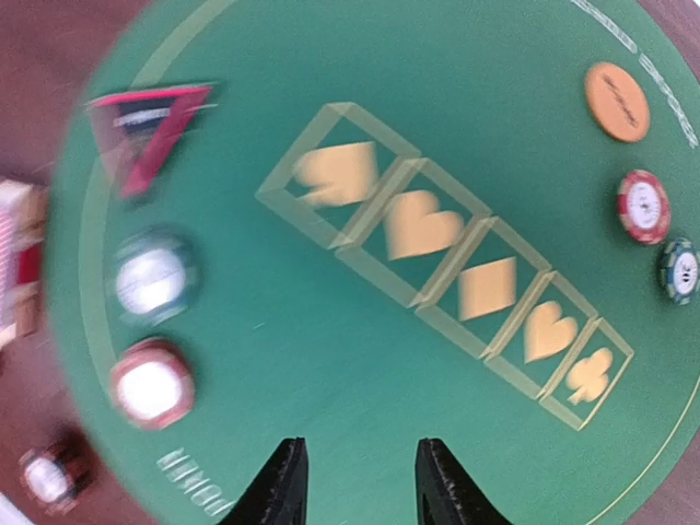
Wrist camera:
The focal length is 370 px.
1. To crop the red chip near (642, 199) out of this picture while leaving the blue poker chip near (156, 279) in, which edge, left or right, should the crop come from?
right
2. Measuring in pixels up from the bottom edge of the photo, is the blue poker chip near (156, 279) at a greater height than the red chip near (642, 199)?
no
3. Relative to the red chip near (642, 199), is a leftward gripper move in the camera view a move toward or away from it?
away from
